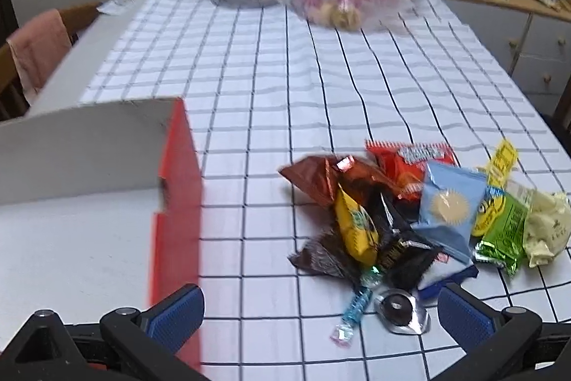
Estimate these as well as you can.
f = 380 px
Which way the green packet at (x=500, y=247) moves to reach the small yellow packet at (x=360, y=238), left or right in the image: left.
In the frame, the box at (x=74, y=210) relative to the green packet at (x=500, y=247) is on the left.
